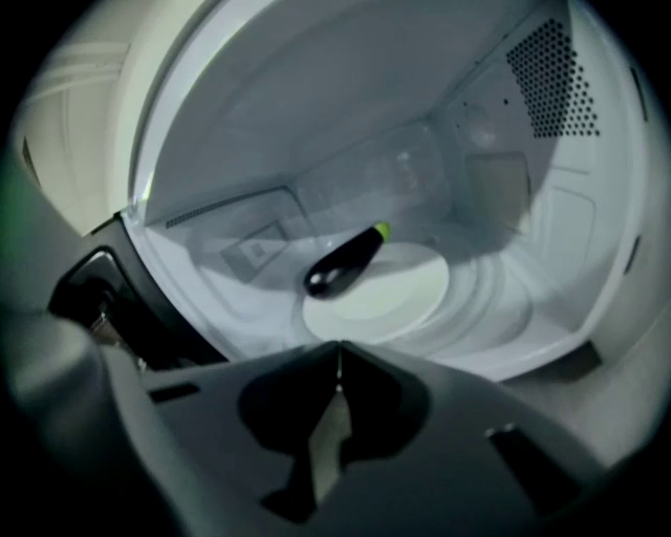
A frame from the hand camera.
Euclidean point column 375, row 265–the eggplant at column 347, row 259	0.038 m
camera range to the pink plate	not visible
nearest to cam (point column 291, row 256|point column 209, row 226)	point column 209, row 226
